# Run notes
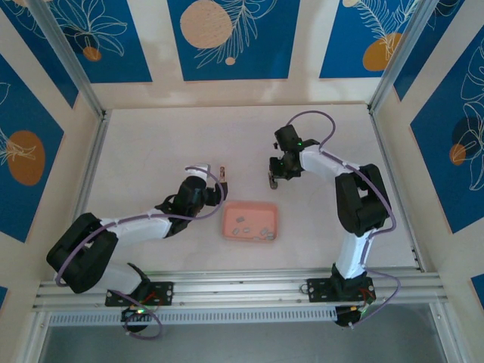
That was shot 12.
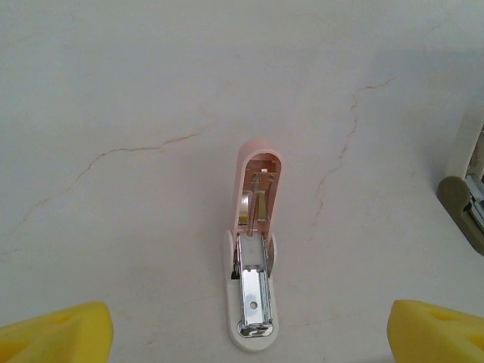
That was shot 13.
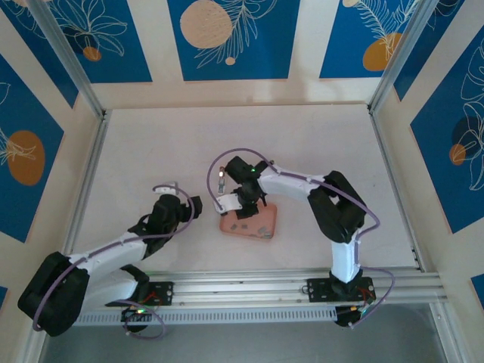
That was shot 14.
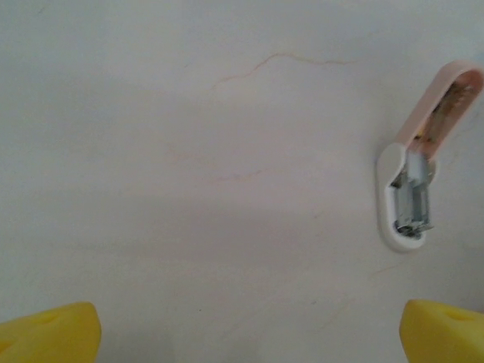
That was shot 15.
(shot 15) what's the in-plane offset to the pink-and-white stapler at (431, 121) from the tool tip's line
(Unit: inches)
4.3 right / 1.1 up

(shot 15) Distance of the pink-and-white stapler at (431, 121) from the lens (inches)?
7.6

